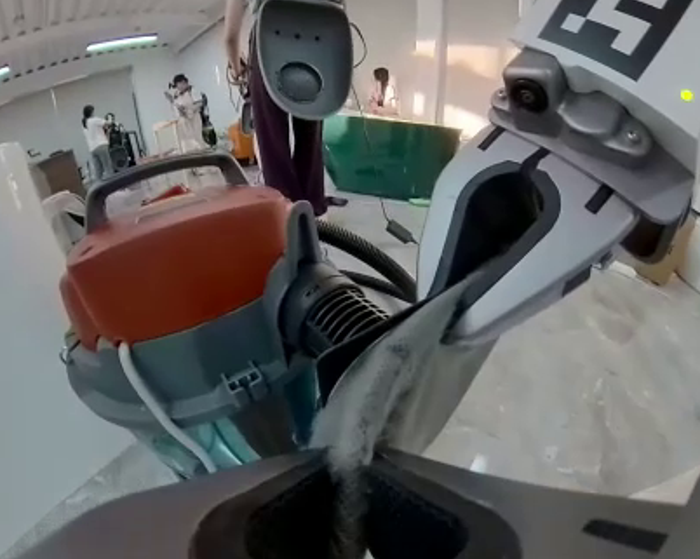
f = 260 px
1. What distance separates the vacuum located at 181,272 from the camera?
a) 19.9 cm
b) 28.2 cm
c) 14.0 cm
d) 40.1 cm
c)
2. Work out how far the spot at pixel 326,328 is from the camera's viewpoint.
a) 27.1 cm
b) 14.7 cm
b)
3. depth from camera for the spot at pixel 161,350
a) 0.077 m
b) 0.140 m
b)
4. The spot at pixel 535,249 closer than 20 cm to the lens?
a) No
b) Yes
b)
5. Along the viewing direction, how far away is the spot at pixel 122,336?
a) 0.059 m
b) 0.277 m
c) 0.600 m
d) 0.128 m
d)
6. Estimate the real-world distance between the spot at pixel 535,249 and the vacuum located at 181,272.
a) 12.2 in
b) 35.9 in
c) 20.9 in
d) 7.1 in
d)
